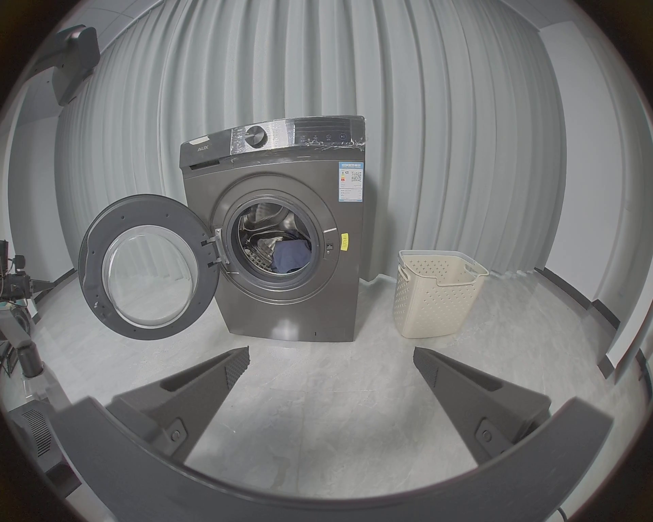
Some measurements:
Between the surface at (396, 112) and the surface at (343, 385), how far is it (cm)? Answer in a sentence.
The real-world distance between the surface at (343, 385) and the surface at (396, 112) is approximately 137 cm.
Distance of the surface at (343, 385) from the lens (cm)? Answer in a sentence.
In this image, the depth of the surface at (343, 385) is roughly 57 cm.
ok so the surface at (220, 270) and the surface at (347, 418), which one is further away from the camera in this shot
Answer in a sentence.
Of the surface at (220, 270) and the surface at (347, 418), the one farther from the camera is the surface at (220, 270).
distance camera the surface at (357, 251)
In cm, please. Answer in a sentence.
Measured from the camera, the surface at (357, 251) is 55 cm away.
